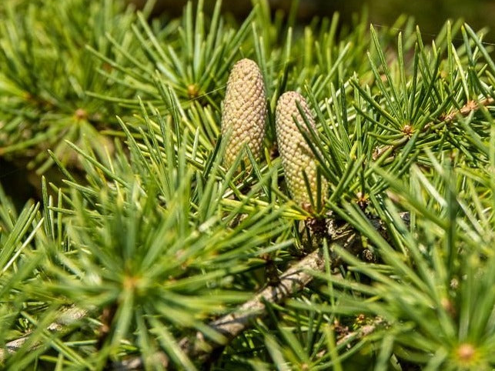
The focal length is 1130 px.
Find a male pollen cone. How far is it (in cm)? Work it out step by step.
Location: (296, 148)
Edges: (286, 91), (306, 203)
Apparent span = √((306 − 286)² + (203 − 91)²) = 114 px
Real span ≈ 3.9 cm
Depth = focal length × real span / apparent span = 1130 × 3.9 / 114 = 38.7 cm
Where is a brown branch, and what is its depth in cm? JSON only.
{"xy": [435, 125], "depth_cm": 42.0}
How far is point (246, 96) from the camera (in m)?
0.42
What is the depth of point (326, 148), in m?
0.40
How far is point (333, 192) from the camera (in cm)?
38.4
